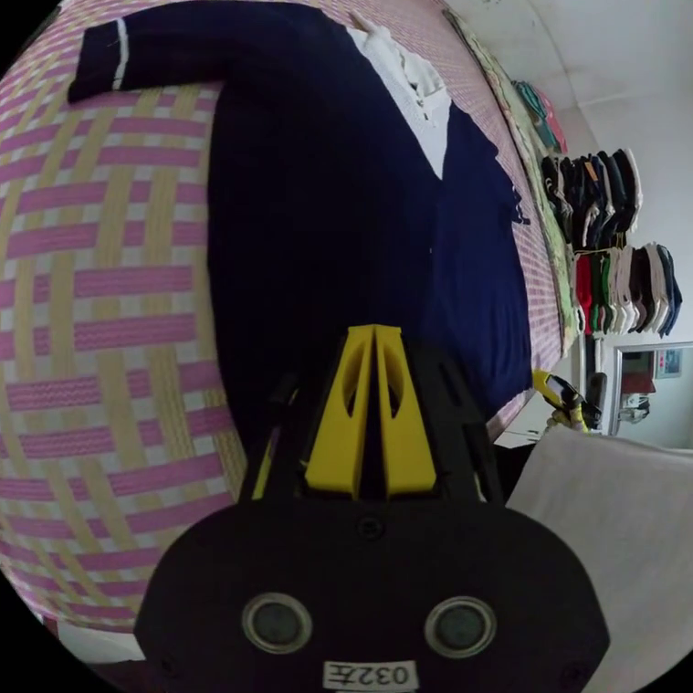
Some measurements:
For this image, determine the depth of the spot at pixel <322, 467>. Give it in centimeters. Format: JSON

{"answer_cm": 6.8}

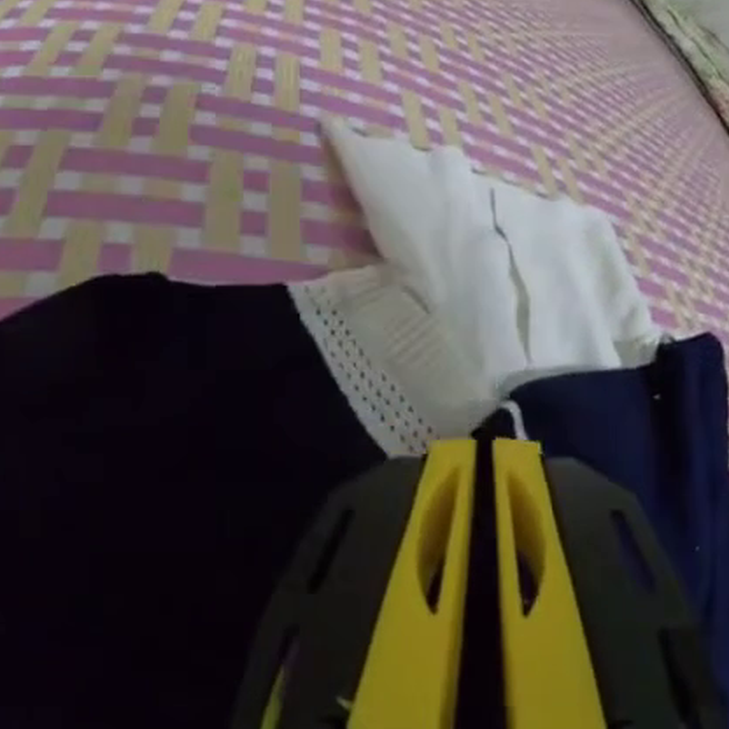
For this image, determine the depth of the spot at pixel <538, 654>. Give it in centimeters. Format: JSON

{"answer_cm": 6.2}

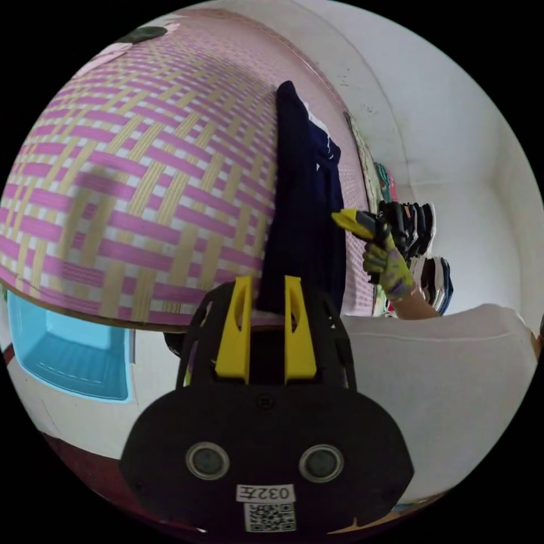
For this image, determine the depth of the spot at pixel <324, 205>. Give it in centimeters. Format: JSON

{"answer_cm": 36.2}

